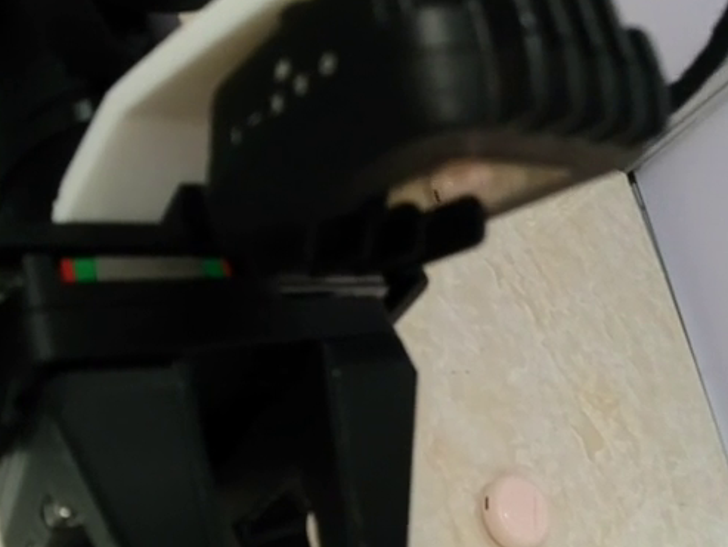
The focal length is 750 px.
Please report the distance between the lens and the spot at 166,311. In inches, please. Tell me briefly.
Looks like 4.6 in.
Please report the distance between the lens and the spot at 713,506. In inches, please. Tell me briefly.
Looks like 23.8 in.
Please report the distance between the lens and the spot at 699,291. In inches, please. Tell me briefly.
Looks like 30.1 in.
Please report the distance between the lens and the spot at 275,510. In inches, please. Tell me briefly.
Looks like 5.8 in.
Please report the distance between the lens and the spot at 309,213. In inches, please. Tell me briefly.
Looks like 3.1 in.
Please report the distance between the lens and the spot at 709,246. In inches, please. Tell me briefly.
Looks like 30.0 in.
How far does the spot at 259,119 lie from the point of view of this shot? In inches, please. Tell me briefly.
Depth: 3.1 in.
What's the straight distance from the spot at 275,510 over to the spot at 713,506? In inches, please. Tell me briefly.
Straight line: 22.8 in.
